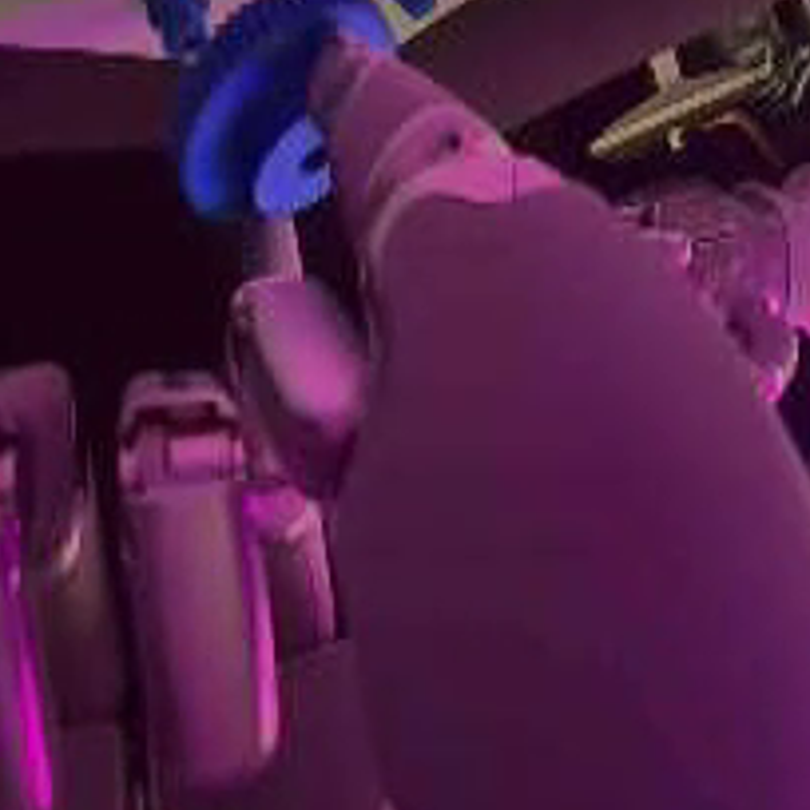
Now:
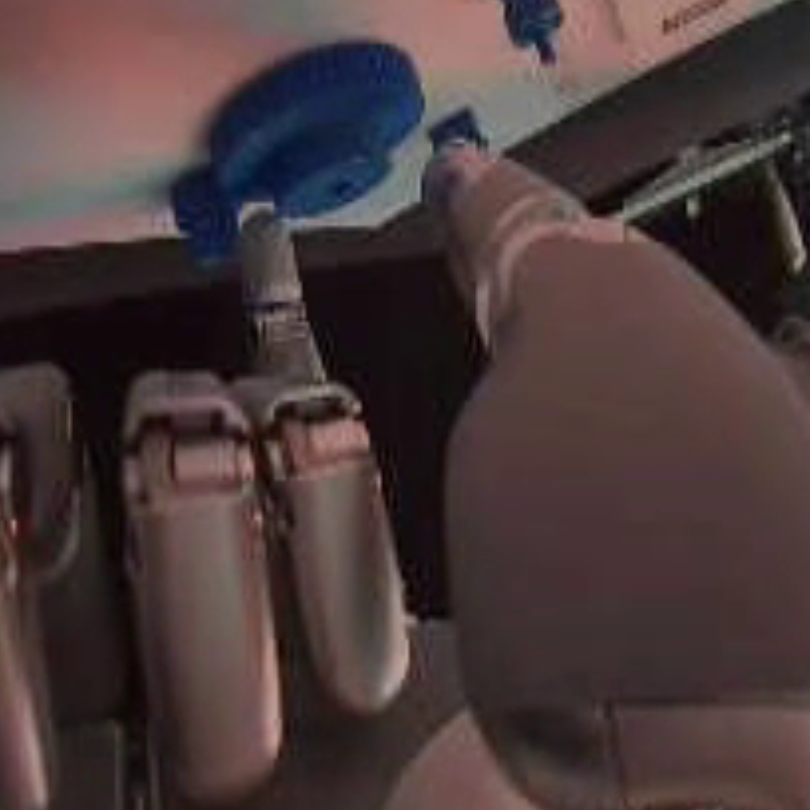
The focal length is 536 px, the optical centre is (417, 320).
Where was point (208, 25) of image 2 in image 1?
out of view
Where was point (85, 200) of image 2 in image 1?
out of view
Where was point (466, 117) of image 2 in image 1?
out of view
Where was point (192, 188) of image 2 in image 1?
out of view
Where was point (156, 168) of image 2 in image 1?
out of view
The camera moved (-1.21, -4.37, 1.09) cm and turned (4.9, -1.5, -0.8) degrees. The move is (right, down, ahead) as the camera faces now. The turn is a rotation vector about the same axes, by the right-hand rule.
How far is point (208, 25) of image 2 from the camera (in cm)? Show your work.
Same point in image 1: out of view, so can't triangulate
Depth by eye ≈ 9.3 cm
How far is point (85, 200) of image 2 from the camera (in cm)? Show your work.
Same point in image 1: out of view, so can't triangulate
Depth by eye ≈ 13.1 cm
